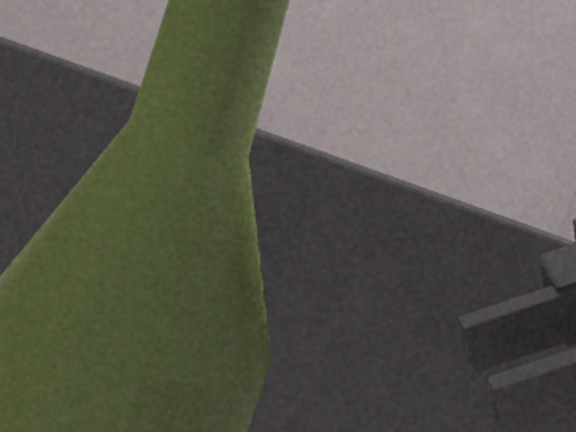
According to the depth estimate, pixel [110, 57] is 282.8 centimetres from the camera.
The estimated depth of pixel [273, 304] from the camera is 51.0 centimetres.
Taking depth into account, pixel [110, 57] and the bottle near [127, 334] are 259.6 centimetres apart.
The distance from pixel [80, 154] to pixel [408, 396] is 17.2 centimetres.
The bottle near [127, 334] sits 29.0 centimetres from the camera.
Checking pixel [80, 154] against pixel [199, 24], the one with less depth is pixel [199, 24].
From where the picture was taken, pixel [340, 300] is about 50.1 centimetres away.
